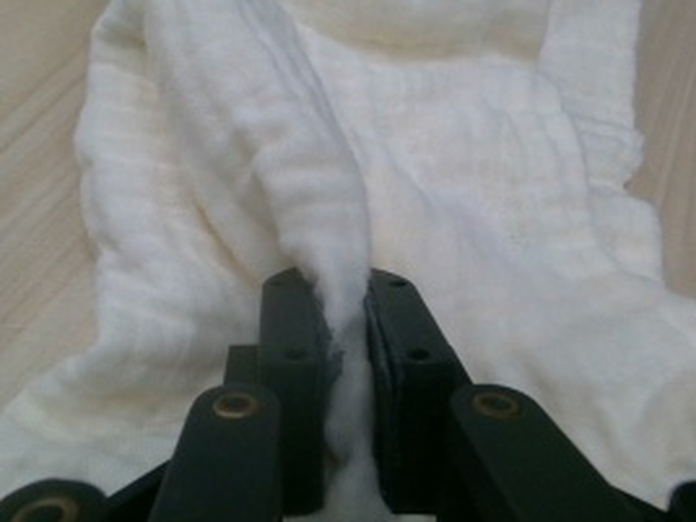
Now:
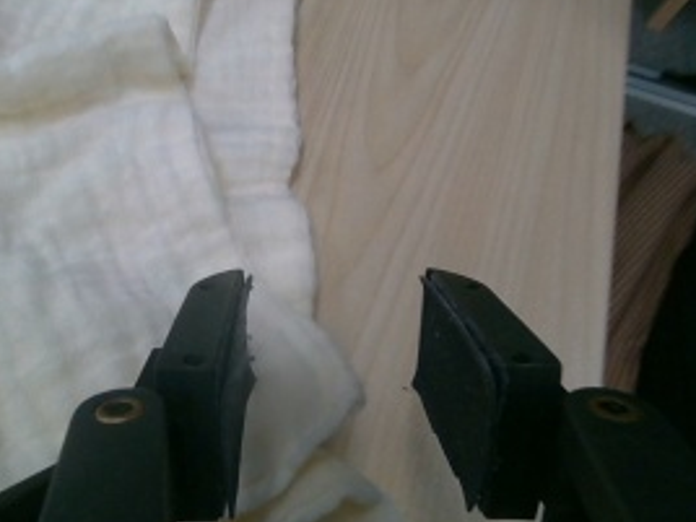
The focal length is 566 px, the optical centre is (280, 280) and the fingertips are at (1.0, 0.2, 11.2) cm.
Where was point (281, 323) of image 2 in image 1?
[661, 309]
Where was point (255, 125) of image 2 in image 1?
[599, 120]
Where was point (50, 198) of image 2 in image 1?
[428, 134]
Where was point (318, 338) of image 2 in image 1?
out of view
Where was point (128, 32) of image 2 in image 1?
out of view
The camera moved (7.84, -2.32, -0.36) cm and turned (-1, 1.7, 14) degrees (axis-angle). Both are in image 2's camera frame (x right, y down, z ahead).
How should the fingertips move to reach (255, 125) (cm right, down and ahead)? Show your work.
In image 1: (599, 120)
Lens distortion: small
Corrected for the turn = (599, 120) rotated by (1, -1.7, -14) degrees = (531, 42)
Parallax in x = 531 - 255 = 276 px
Pixels from centre = 531 - 280 = 251 px
Depth = (focal length × move right - pixels from centre × move ahead) / parallax = (566 × 7.84 - 251 × (-0.36)) / 276 = (4437.44 - (-90.36)) / 276 = 4527.8 / 276 = 16.4 cm
Right of the camera = (x - centre x) × depth / focal length = (255 - 280) × 16.4 / 566 = -0.7 cm
Down from the camera = (y - centre y) × depth / focal length = (125 - 280) × 16.4 / 566 = -4.5 cm
From the fingertips = (right, down, depth) - fingertips = (-0.7, -4.5, 16.4) - (1.0, 0.2, 11.2) = (-1.7, -4.7, 5.2) cm
Between the fingers? no
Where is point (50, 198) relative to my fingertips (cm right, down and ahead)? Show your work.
In image 1: (428, 134)
Lens distortion: small
Corrected for the turn = (428, 134) rotated by (1, -1.7, -14) degrees = (370, 95)
Parallax in x = 370 - 50 = 320 px
Pixels from centre = 370 - 280 = 90 px
Depth = (focal length × move right - pixels from centre × move ahead) / parallax = (566 × 7.84 - 90 × (-0.36)) / 320 = (4437.44 - (-32.4)) / 320 = 4469.84 / 320 = 14.0 cm
Right of the camera = (x - centre x) × depth / focal length = (50 - 280) × 14.0 / 566 = -5.7 cm
Down from the camera = (y - centre y) × depth / focal length = (198 - 280) × 14.0 / 566 = -2.0 cm
From the fingertips = (right, down, depth) - fingertips = (-5.7, -2.0, 14.0) - (1.0, 0.2, 11.2) = (-6.7, -2.2, 2.8) cm
Between the fingers? no
